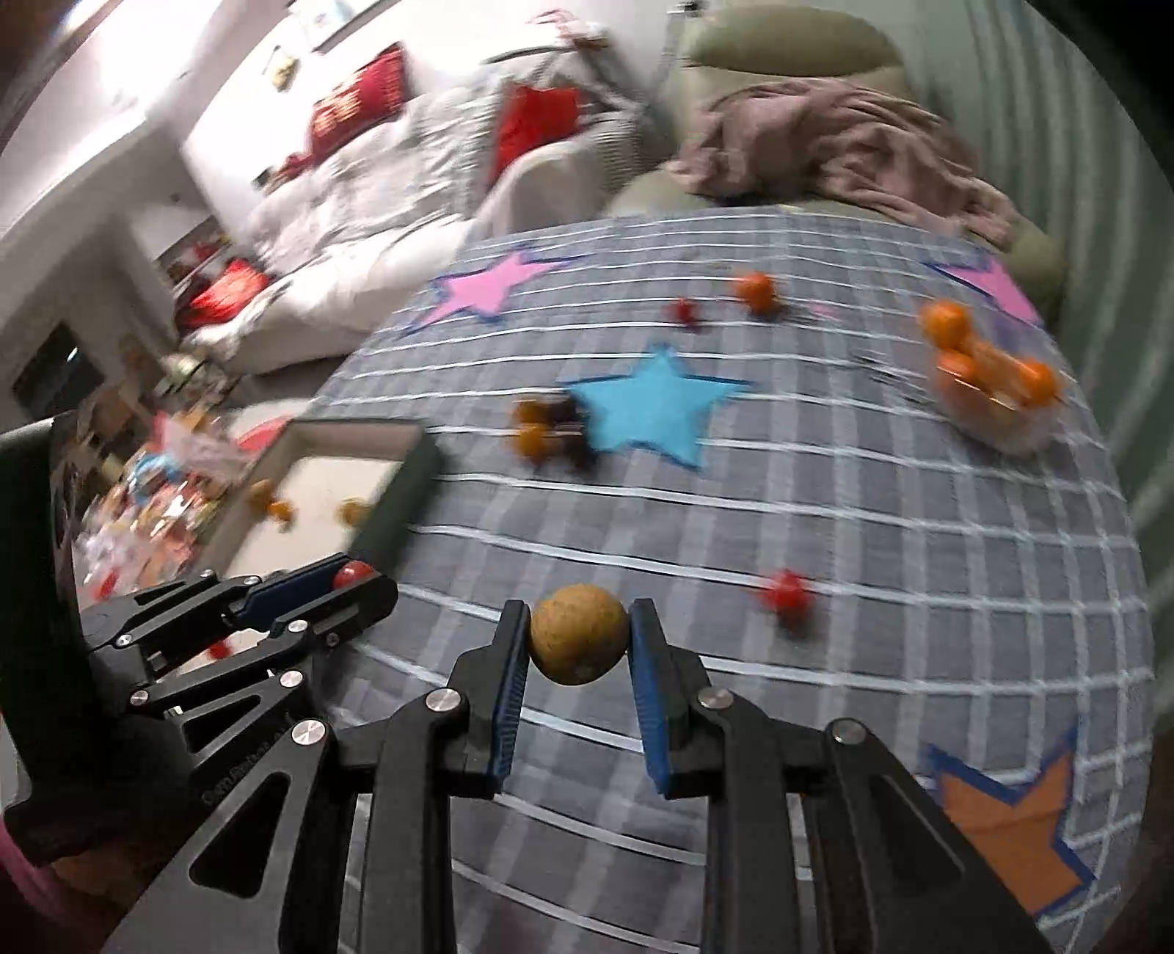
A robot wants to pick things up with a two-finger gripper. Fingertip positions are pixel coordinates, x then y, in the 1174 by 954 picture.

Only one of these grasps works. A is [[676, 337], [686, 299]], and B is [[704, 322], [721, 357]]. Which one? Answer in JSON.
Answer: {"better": "A", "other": "misses"}

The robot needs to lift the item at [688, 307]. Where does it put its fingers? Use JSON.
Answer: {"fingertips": [[658, 323], [713, 311]]}

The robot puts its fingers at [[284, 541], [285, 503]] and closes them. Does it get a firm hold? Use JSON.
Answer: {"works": true}

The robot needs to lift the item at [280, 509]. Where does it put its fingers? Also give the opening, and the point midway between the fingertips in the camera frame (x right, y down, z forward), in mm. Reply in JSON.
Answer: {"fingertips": [[280, 539], [300, 496]], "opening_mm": 44, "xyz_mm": [-241, 13, 325]}

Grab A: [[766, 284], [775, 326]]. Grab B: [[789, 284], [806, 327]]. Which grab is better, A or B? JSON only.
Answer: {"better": "A", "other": "misses"}

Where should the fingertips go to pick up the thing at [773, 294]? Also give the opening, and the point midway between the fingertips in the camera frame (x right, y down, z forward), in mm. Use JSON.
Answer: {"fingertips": [[712, 305], [798, 298]], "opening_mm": 73, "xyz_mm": [145, -161, 316]}

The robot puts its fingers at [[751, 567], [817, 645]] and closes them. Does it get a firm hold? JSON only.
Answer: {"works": true}

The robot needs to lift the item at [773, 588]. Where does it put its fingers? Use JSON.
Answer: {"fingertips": [[744, 591], [826, 616]]}

